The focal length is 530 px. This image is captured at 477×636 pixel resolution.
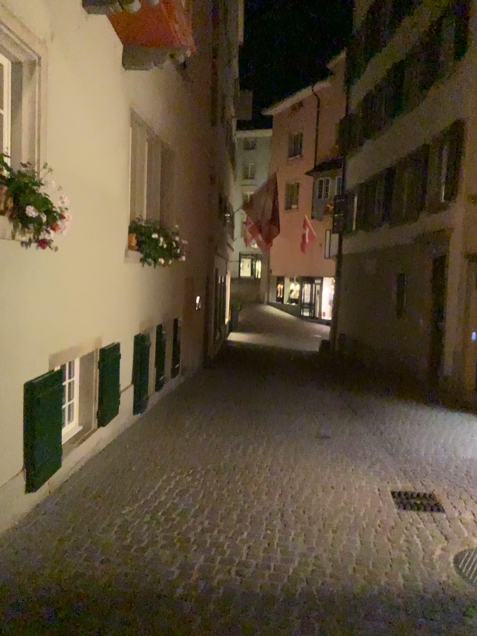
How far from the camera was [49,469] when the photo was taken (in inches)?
167

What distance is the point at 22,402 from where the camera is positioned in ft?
12.2

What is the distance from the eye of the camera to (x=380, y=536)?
3.85 metres

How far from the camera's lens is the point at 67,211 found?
4488mm

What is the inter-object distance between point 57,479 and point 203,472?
1303 mm

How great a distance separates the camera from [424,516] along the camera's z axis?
4273 millimetres

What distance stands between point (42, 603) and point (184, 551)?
0.94 meters

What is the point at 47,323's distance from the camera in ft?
13.6

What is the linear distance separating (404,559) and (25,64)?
4.32 meters

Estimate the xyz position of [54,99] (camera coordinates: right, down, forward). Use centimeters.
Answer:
(-138, -160, 402)

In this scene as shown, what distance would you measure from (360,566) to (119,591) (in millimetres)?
1505

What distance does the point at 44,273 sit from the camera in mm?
4043

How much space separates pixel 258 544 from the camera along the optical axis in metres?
3.59

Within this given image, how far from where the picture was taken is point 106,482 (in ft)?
15.0

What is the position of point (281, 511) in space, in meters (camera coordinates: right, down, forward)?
(0.34, 1.57, 4.17)

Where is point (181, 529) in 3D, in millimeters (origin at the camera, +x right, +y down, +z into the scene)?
(-395, 1535, 3744)
